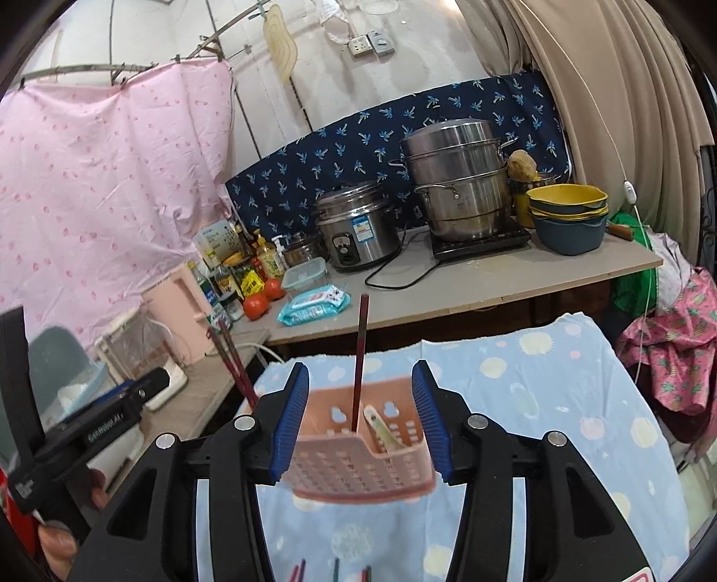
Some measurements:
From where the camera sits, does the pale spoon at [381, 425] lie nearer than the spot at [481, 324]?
Yes.
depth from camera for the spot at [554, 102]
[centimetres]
62.3 cm, roughly.
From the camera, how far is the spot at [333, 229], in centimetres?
I'd say 83.6 cm.
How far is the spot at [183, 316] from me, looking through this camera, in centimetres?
Estimated at 61.8 cm.
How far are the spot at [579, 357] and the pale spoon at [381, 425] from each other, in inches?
That's roughly 13.1 in.
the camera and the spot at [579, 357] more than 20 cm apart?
Yes.
